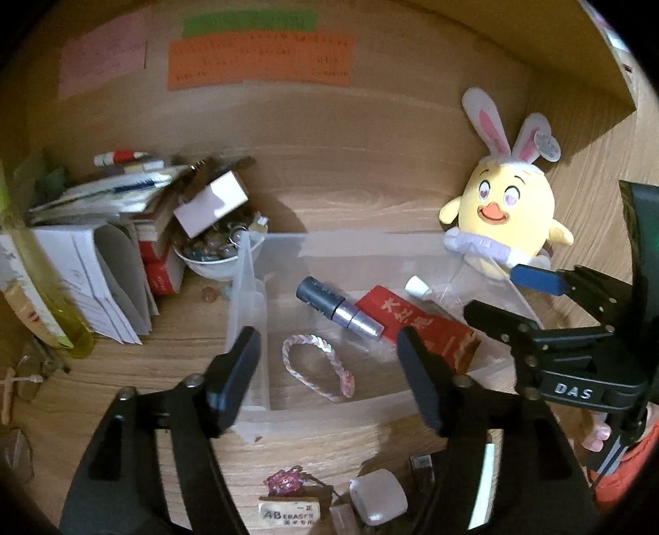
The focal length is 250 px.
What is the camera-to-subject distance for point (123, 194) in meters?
0.149

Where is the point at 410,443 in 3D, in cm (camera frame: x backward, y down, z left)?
(-15.7, 14.1, -6.5)

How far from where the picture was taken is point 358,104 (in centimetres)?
25.5

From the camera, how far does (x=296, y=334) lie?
0.761ft

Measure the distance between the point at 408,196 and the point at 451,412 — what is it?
1.114ft

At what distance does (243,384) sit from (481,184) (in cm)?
35.6

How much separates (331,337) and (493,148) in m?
0.349

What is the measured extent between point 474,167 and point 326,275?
0.308m

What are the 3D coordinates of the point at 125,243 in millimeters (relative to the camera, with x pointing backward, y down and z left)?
(-164, -20, 174)

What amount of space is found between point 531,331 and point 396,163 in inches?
11.02

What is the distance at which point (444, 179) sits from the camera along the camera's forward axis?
34.9 centimetres

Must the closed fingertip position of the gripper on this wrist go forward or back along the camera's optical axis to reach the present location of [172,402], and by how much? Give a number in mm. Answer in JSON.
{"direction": "back", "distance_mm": 71}

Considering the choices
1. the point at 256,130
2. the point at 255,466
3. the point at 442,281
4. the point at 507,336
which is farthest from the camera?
the point at 442,281

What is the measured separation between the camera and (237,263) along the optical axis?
18.6cm

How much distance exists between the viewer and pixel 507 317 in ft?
0.390

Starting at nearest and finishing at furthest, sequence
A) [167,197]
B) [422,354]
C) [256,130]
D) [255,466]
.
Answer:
[422,354] < [255,466] < [167,197] < [256,130]

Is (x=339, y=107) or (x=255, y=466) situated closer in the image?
(x=255, y=466)

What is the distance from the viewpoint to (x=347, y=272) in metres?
0.265

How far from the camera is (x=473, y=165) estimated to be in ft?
1.116

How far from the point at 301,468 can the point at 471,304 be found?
0.165 meters

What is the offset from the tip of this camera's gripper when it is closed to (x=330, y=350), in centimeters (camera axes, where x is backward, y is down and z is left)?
(-8.1, 3.8, -0.2)

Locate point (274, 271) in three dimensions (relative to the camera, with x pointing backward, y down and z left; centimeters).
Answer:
(-24.7, 0.5, 5.4)

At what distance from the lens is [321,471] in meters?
0.139

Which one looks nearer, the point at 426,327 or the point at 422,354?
the point at 422,354

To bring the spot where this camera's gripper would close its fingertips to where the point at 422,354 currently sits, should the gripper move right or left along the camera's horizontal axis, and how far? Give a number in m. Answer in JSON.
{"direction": "right", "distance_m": 0.037}

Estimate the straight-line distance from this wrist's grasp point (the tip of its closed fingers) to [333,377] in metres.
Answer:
0.093
